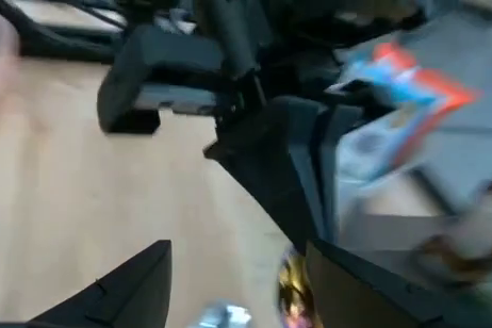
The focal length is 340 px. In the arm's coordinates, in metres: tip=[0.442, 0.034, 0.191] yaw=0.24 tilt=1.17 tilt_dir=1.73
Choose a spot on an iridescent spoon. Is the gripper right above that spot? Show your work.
Iridescent spoon: at (301, 323)
Where the gripper would land: below the picture
Offset right in the picture ≈ 0.051 m
Offset up in the picture ≈ 0.011 m
Picture right, in the arm's axes = (cos(yaw), sin(yaw)) = (cos(0.24), sin(0.24)) = (0.971, 0.238)
Picture up, in the arm's axes = (-sin(yaw), cos(yaw)) = (-0.238, 0.971)
Move = offset right × picture right + offset up × picture up = 0.051 × (0.971, 0.238) + 0.011 × (-0.238, 0.971) = (0.047, 0.023) m
Target = tip + move = (0.442, 0.034) + (0.047, 0.023) = (0.489, 0.057) m
Length of the move = √(0.047² + 0.023²) = 0.052 m
Lined up (within 0.02 m)? 0.052 ≥ 0.02, so no
